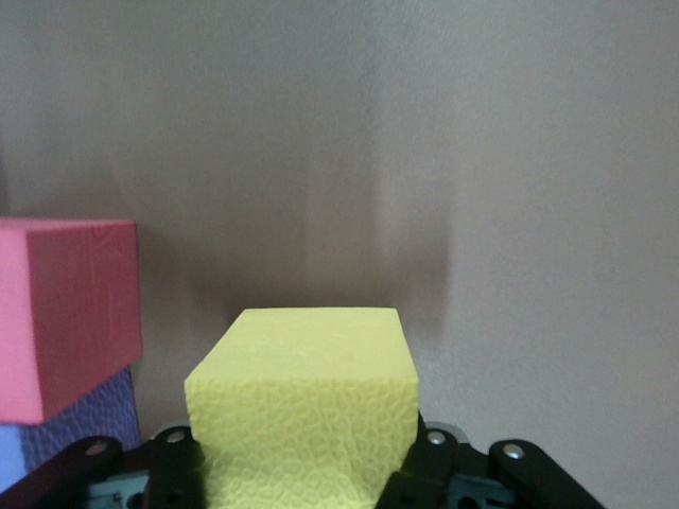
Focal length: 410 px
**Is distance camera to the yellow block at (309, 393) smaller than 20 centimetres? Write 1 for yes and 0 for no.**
1

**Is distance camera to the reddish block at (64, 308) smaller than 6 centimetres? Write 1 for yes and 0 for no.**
0

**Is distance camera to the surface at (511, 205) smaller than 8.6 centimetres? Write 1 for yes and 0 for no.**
0

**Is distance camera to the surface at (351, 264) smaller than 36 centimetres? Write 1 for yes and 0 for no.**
1

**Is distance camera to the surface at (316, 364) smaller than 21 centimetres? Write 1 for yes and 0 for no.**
1

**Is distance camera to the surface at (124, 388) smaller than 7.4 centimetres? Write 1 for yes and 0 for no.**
0

